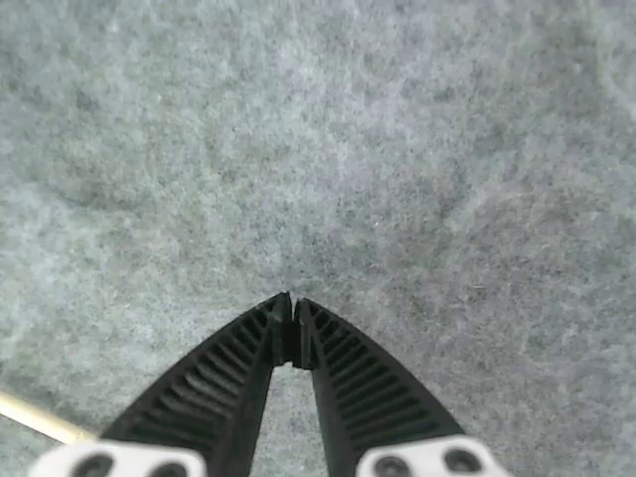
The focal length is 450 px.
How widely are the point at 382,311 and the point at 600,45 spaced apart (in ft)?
0.329

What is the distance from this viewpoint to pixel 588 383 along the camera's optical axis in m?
0.140

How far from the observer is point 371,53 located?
13.2 centimetres

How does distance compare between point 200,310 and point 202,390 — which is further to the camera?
point 200,310

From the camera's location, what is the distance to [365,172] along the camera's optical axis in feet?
0.444

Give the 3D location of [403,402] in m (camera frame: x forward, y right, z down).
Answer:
(0.089, 0.018, 0.033)

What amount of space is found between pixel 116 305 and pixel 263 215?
5.2 centimetres

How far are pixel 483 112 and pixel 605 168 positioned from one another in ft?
0.131

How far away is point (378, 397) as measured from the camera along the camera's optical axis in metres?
0.091

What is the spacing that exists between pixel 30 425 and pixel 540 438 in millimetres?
159

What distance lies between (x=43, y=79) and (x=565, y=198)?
0.157m

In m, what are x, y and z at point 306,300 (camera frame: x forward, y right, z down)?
(0.128, -0.002, 0.019)

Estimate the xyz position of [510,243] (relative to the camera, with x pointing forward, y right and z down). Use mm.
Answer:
(136, 59, 3)

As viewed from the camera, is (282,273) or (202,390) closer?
(202,390)

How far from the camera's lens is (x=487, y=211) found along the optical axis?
13.6 cm

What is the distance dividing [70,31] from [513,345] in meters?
0.160

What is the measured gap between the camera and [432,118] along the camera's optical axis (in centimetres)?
13.4

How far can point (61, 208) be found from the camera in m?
0.134

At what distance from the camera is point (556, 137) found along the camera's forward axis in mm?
133

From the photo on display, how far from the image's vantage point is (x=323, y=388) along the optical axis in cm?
9.6

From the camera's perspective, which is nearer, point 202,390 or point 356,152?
point 202,390
